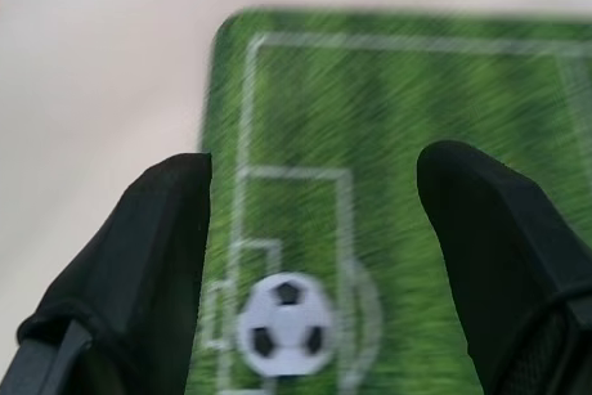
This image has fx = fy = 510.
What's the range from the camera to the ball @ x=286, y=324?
13 centimetres.
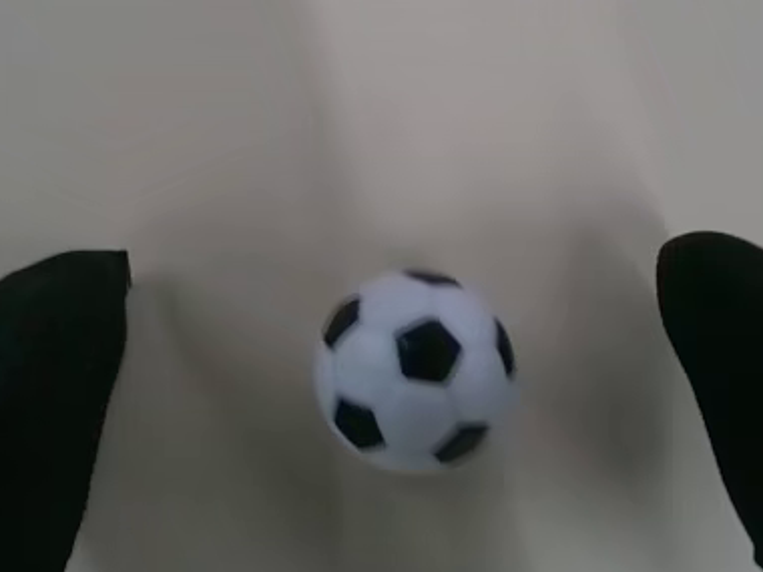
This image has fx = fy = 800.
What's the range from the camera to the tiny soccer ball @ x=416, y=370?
9 centimetres.
